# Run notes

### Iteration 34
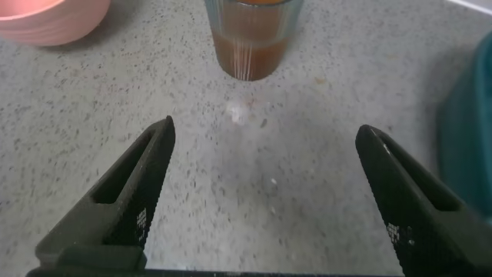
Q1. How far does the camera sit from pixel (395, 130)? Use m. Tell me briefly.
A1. It's roughly 0.258 m from the lens.

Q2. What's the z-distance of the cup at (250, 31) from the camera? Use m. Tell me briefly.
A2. Looks like 0.189 m.

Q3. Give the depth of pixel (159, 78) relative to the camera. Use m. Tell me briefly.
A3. Depth: 0.264 m.


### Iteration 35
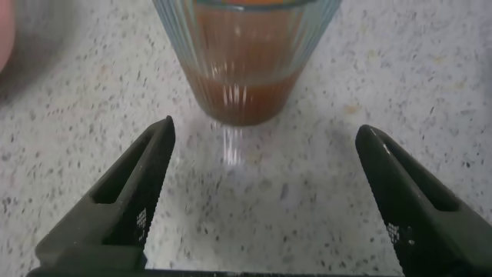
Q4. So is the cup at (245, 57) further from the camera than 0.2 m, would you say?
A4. no

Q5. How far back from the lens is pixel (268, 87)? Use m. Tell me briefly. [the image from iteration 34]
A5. Approximately 0.266 m.

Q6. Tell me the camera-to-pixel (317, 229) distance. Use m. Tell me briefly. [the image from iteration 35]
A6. About 0.155 m from the camera.

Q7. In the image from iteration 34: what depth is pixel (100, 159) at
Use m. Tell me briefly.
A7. Roughly 0.236 m.

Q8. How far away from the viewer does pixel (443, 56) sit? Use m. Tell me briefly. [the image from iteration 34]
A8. Close to 0.288 m.

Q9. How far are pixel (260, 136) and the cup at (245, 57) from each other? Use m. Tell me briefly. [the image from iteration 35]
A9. I get 0.084 m.

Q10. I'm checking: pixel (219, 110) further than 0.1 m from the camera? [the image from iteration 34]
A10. yes

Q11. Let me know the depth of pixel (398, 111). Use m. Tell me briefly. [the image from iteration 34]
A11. Roughly 0.264 m.

